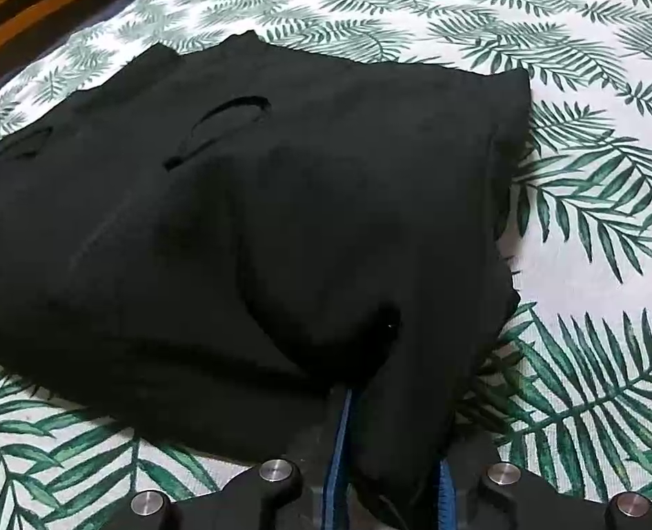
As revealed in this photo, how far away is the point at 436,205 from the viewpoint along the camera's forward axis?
0.13 m

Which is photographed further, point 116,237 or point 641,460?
point 116,237

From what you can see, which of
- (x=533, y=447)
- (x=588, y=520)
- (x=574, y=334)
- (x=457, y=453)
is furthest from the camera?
(x=574, y=334)

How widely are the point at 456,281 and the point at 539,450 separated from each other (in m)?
0.06

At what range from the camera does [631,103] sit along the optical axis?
252 mm

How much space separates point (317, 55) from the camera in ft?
1.06

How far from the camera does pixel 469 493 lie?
72 millimetres

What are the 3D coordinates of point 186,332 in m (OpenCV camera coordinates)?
(-0.043, 0.020, 0.123)

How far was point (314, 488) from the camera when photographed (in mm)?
76

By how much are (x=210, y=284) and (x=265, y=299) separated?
20 mm

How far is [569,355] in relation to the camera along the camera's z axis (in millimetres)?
129

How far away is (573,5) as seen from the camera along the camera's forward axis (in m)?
0.39

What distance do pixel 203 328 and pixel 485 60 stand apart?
332 mm

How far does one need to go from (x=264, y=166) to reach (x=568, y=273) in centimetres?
12.7

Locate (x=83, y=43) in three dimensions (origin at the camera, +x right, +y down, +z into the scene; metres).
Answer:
(-0.483, -0.421, 0.640)

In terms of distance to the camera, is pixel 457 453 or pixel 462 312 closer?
pixel 457 453

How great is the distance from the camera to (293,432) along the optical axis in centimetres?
11.6

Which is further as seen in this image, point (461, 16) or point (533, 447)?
point (461, 16)

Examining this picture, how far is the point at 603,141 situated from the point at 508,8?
301 mm

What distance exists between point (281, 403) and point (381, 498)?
40 mm

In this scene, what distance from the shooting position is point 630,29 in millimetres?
322

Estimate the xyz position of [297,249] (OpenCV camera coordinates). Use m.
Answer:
(-0.009, -0.005, 0.126)

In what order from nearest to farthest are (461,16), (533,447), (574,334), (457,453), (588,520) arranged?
(588,520) → (457,453) → (533,447) → (574,334) → (461,16)
